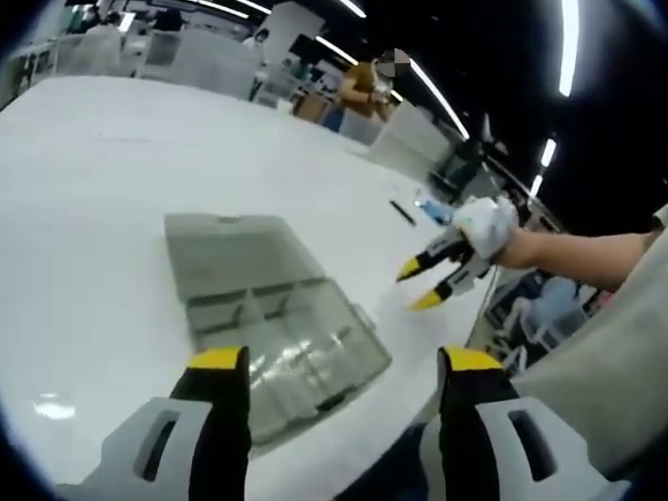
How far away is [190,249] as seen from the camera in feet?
0.735

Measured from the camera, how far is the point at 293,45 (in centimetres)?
301.8

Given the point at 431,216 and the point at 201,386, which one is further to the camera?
the point at 431,216

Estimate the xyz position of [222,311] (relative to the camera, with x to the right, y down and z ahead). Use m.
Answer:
(-0.097, 0.054, 0.193)

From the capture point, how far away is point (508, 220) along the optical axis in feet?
0.760

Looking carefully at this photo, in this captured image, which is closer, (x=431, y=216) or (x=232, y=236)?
(x=232, y=236)

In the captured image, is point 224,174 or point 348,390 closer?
point 348,390

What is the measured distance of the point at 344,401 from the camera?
0.214m

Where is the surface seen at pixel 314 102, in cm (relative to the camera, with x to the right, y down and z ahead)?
(-33.6, -242.4, 348.8)

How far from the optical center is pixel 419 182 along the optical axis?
1.635 meters

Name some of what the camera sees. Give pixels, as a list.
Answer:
- white table (89, 185)
- clear plastic compartment box (290, 338)

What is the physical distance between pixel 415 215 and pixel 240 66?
1104 millimetres

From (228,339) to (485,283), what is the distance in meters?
0.881

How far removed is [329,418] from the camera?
19.1 cm

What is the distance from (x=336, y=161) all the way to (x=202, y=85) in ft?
2.628

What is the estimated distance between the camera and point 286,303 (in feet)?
0.824

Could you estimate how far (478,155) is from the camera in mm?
1843

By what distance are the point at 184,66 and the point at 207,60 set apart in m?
0.116
